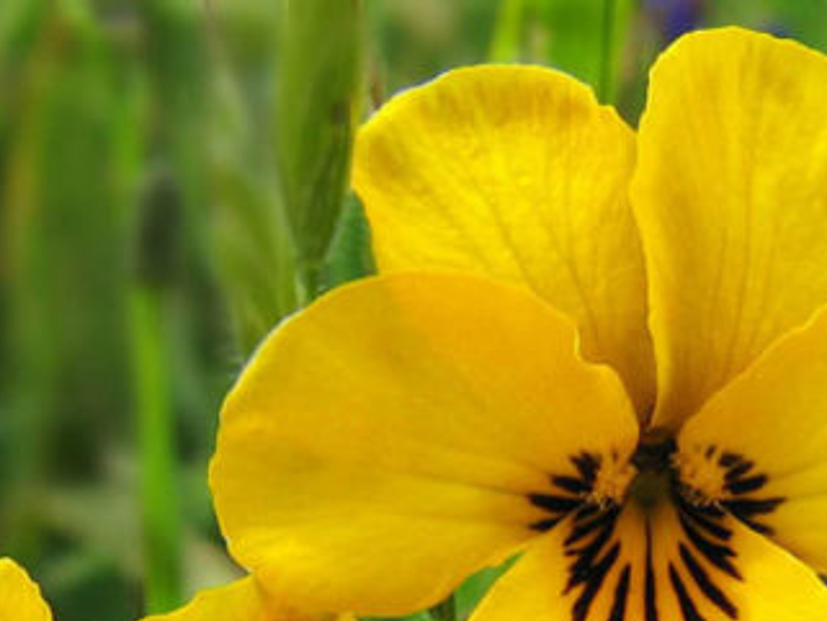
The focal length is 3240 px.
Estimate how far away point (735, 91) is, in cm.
10.1
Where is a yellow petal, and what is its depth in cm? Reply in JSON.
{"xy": [403, 439], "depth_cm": 10.0}
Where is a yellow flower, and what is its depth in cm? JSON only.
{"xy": [637, 423], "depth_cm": 10.5}
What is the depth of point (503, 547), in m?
0.102
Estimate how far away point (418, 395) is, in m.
0.099
